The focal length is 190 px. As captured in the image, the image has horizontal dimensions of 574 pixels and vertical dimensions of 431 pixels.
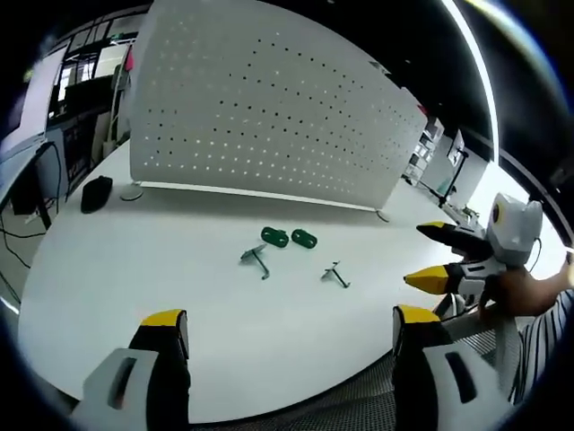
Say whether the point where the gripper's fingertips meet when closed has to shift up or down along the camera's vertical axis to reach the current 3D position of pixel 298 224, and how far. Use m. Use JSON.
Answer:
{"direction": "up", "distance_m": 0.044}

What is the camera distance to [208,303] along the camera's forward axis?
7.29 inches

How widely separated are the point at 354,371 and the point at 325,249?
0.216 m

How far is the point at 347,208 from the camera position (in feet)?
1.715

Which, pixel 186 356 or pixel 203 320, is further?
pixel 203 320

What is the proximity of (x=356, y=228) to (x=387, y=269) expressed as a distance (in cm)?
13.4

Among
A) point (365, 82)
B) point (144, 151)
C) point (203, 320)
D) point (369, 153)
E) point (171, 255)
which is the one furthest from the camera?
point (369, 153)

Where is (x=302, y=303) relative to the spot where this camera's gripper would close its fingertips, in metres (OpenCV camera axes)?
(0.021, 0.055, 0.105)

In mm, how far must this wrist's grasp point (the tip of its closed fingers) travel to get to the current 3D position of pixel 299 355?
105

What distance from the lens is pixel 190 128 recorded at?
0.272m

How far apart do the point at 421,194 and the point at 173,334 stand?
2048 mm

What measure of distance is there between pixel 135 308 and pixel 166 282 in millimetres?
53

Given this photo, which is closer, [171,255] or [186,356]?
[186,356]

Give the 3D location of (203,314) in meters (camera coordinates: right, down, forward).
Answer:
(-0.092, 0.100, 0.172)

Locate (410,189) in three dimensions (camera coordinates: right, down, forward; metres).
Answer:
(1.058, -0.285, 1.393)

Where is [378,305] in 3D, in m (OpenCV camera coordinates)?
(0.147, 0.136, 0.263)

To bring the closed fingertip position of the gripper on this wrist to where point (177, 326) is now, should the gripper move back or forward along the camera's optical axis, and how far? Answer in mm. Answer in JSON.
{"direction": "back", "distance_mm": 50}

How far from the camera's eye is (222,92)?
0.252 m

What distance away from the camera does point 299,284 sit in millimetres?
255

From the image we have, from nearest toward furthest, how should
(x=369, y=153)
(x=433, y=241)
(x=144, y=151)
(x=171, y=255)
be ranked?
(x=171, y=255), (x=144, y=151), (x=369, y=153), (x=433, y=241)

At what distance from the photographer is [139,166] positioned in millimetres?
269

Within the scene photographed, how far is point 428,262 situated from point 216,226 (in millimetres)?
558

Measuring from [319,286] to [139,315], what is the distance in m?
0.239

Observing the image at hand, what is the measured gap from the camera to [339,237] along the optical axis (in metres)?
0.387

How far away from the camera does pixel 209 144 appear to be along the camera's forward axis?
0.304m

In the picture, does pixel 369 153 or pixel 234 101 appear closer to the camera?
pixel 234 101

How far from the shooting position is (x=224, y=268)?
234mm
